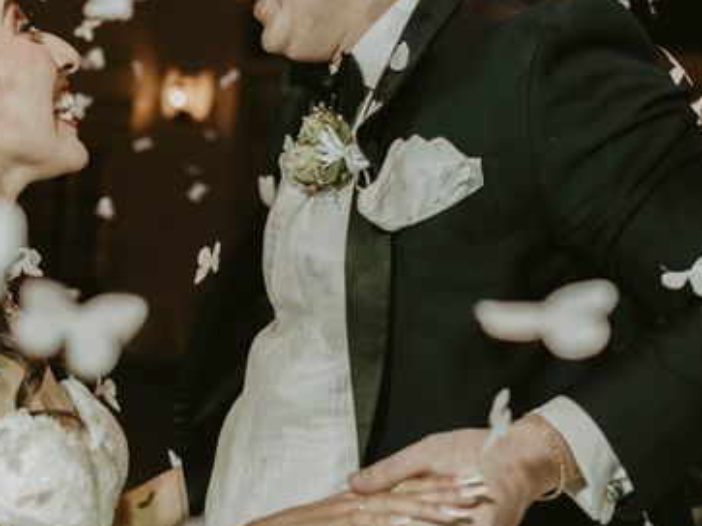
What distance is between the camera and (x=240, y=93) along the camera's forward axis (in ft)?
35.9

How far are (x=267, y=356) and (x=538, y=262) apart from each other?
1.39 ft

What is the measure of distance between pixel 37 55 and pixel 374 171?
0.62 meters

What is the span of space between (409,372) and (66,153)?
69 cm

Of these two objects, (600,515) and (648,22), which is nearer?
(600,515)

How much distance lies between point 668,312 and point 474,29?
423mm

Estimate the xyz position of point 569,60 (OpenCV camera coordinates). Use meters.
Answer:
(0.26, -0.24, 1.71)

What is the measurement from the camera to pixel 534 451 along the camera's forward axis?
1.50m

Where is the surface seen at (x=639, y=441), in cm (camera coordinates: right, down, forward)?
(30, 19, 154)

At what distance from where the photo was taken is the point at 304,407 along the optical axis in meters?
1.83

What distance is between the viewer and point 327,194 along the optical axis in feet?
6.19

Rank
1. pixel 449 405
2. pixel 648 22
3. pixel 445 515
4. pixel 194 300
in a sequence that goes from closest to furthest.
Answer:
1. pixel 445 515
2. pixel 449 405
3. pixel 648 22
4. pixel 194 300

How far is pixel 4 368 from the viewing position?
6.58 feet

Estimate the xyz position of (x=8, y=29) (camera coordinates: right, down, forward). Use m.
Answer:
(-0.52, -0.35, 2.08)

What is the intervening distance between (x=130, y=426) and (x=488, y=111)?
773cm

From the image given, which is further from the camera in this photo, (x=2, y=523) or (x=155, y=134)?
(x=155, y=134)

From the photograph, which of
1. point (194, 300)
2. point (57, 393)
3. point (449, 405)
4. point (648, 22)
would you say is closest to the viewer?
point (449, 405)

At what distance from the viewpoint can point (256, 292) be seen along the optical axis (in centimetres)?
210

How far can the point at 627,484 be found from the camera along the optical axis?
5.11ft

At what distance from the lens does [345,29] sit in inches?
78.0

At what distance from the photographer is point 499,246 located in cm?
170

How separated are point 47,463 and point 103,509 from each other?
0.58 feet
